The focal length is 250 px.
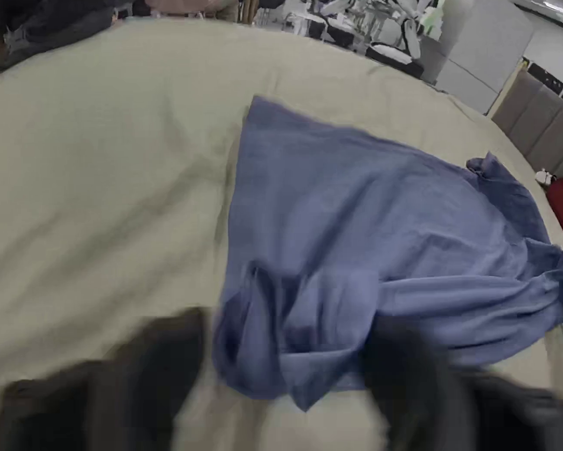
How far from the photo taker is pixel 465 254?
0.235 metres

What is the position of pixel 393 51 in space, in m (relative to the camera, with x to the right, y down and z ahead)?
(1.318, -2.002, 2.198)

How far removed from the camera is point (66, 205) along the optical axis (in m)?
0.168

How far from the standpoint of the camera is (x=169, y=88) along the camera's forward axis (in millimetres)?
311

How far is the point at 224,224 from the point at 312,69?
0.475 m

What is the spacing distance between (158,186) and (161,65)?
0.328m

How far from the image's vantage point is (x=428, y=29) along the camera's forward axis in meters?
2.194

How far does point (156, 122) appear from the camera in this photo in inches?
10.12

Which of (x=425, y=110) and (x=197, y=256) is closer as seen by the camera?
(x=197, y=256)

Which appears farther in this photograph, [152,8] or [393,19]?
[393,19]

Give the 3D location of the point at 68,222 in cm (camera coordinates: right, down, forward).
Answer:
(-18.2, 0.1, 16.0)

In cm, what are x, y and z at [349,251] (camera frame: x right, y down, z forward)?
(5.8, 2.3, 20.5)

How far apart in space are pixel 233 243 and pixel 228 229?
0.57 inches

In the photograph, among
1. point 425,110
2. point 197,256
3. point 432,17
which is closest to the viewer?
point 197,256

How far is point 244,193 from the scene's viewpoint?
0.713 ft

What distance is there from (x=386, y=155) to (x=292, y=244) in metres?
0.216

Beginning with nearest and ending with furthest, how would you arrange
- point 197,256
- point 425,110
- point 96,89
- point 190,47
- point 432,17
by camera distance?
point 197,256 < point 96,89 < point 190,47 < point 425,110 < point 432,17

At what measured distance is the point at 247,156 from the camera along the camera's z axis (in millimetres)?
247

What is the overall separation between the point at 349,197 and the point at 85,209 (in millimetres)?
250

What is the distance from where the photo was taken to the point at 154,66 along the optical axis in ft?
1.160

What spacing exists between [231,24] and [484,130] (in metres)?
1.028

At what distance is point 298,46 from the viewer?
606mm
